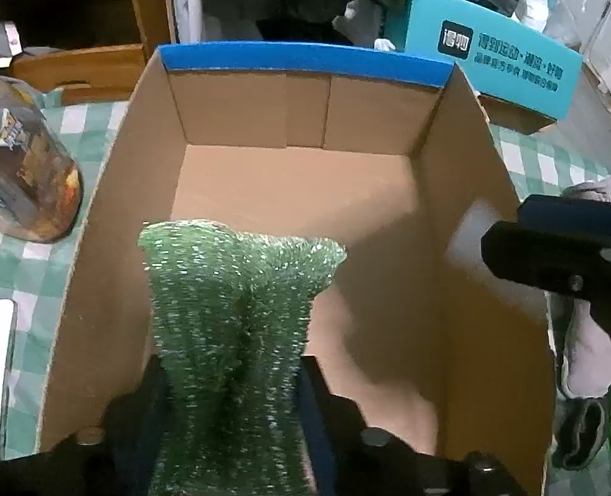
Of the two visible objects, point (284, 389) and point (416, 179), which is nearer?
point (284, 389)

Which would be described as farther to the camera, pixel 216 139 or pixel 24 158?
pixel 216 139

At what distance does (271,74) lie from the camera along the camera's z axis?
0.259 meters

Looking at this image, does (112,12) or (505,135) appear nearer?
(505,135)

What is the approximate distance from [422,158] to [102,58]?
672mm

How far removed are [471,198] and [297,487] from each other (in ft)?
0.672

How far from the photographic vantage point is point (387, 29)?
51.0cm

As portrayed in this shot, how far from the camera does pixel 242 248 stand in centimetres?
12.8

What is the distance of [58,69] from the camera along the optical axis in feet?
2.059

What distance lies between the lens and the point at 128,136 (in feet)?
0.665

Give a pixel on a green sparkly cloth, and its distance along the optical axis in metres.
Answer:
(233, 320), 0.121 metres

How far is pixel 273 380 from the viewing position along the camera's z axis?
0.114 metres

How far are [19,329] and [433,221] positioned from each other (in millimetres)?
353

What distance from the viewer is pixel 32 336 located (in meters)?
0.236

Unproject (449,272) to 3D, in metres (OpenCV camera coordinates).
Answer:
(0.108, 0.017, 0.266)

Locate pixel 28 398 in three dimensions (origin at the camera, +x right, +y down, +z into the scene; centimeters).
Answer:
(-20.6, 11.6, 21.2)

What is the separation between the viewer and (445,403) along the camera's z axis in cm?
23.9

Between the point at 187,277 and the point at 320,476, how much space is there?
2.86 inches

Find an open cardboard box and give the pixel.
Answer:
(295,59)
